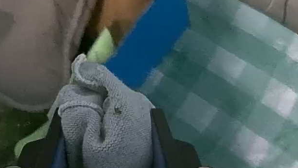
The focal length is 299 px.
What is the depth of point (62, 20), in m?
0.277
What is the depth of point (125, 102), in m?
0.108
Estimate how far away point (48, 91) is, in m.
0.234
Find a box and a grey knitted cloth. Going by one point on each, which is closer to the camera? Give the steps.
Box: pixel (164, 24), depth: about 27.7 cm
Grey knitted cloth: pixel (101, 116), depth: about 10.5 cm
Compare the depths: 10.5 < 27.7
Closer: grey knitted cloth
